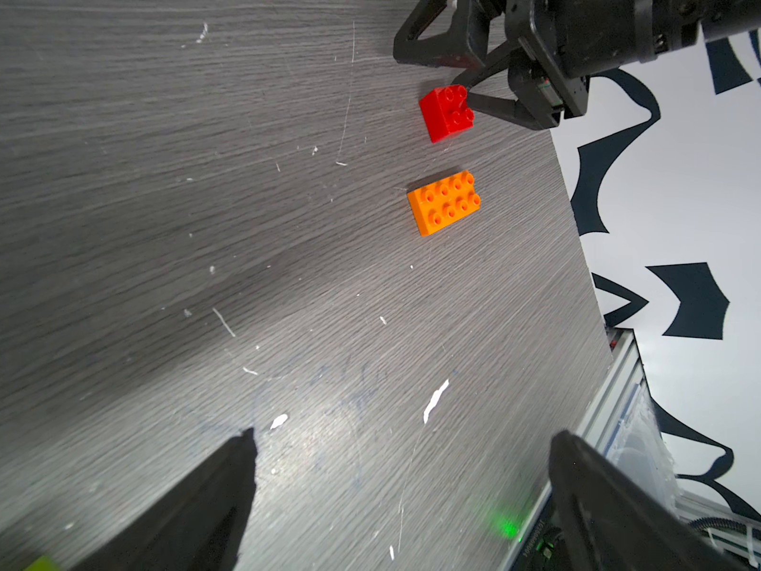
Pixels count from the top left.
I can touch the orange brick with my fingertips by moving 0.037 m to the right, 0.026 m up and 0.176 m forward.
